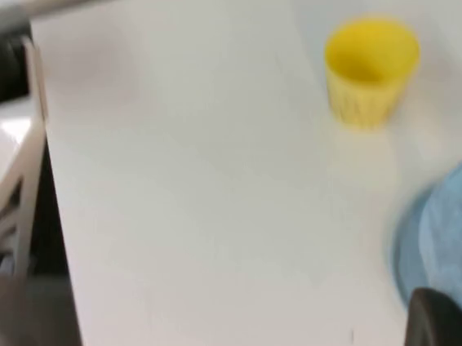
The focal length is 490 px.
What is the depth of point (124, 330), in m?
0.41
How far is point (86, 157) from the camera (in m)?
0.49
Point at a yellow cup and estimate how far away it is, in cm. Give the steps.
Location: (372, 54)
Edge pixels: (338, 118), (389, 20)
Size in the image = sqrt((389 - 338)**2 + (118 - 20)**2) = 110 px
Real size ~ 9.4 cm
Depth = focal length * real size / size in the image = 490 * 9.4 / 110 = 41.9 cm
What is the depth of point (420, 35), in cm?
52.7
